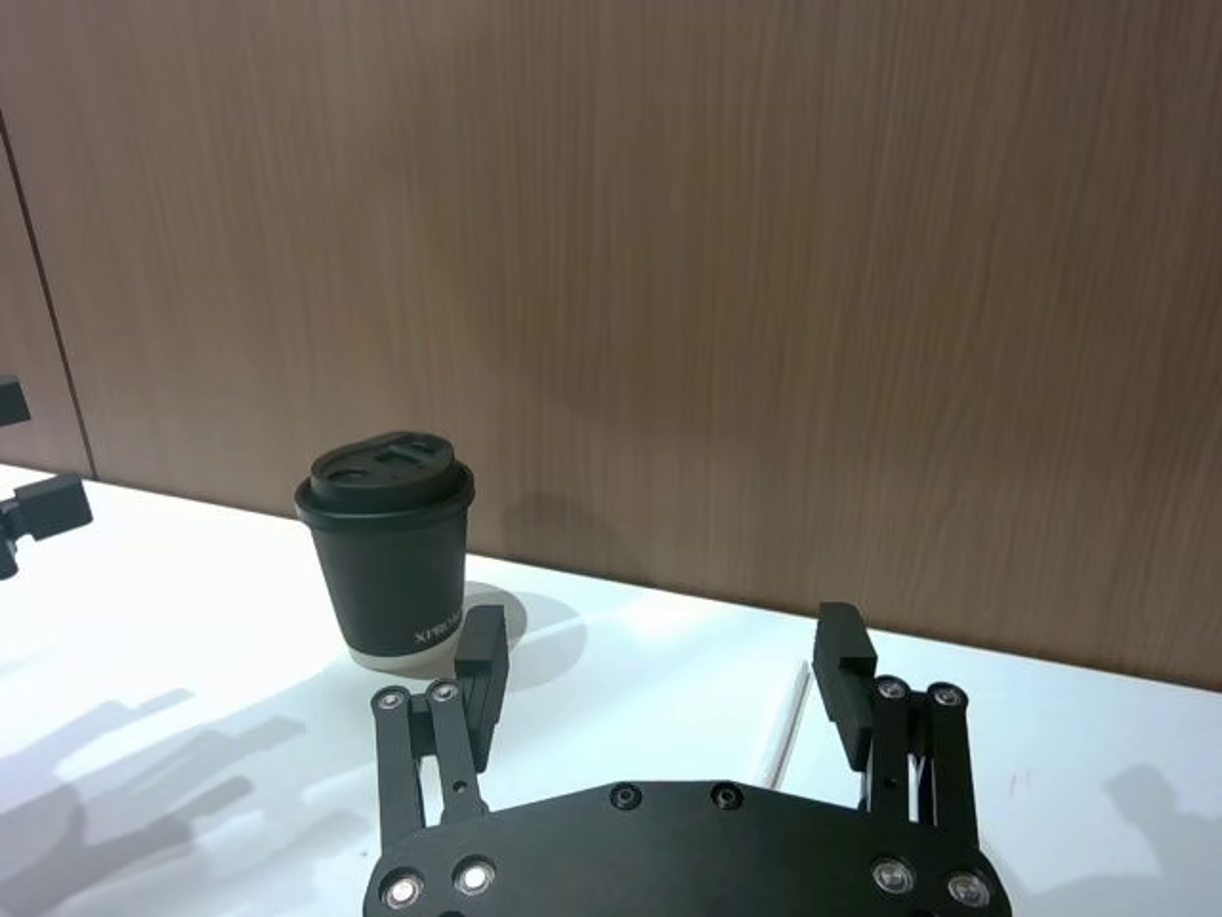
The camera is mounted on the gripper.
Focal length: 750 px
Prompt: Is the black cup's width bigger than 40 millimeters?
Response: Yes

Prompt: Length of the black cup (longest side) in millimetres? Just the number.
Response: 114

Prompt: Say the depth of the black cup. In millimetres, please. Just the number.
Response: 350

